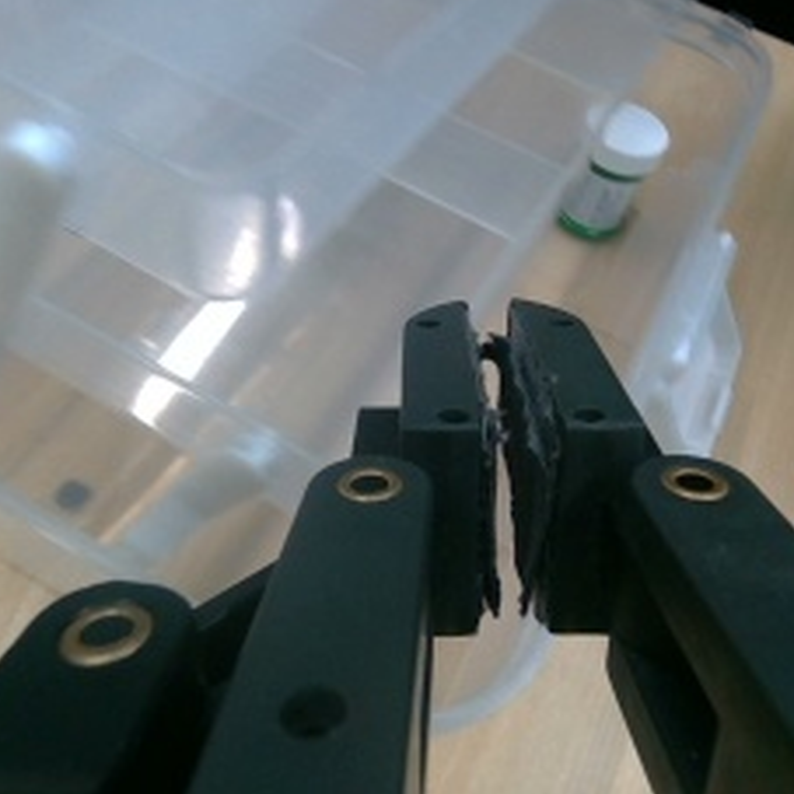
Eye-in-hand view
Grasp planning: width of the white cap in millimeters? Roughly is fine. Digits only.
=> 29
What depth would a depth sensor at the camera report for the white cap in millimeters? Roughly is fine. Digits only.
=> 342
